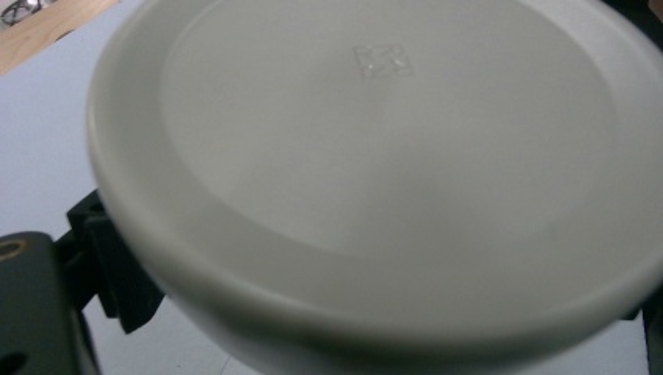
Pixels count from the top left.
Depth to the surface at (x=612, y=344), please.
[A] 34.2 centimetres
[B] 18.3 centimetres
[B]

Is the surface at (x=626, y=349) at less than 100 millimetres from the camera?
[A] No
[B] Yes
[A]

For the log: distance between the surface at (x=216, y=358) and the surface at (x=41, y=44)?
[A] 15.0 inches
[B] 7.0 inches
[A]

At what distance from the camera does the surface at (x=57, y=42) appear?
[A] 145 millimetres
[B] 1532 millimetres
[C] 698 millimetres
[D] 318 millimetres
[D]

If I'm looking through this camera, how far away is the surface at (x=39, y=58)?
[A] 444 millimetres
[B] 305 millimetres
[B]

